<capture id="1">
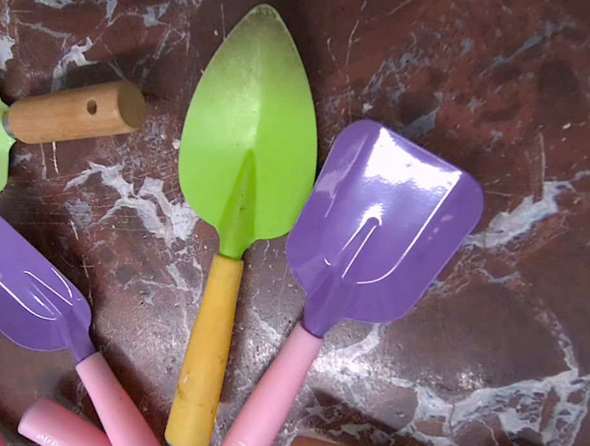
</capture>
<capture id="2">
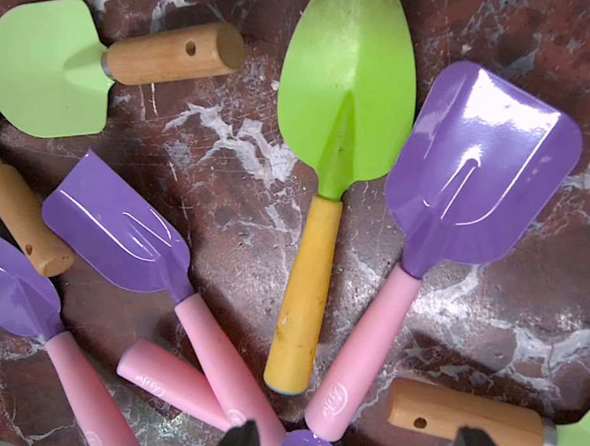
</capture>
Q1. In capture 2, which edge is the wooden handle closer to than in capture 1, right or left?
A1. Right.

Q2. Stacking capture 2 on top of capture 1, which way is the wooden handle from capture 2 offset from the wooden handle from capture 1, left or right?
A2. Right.

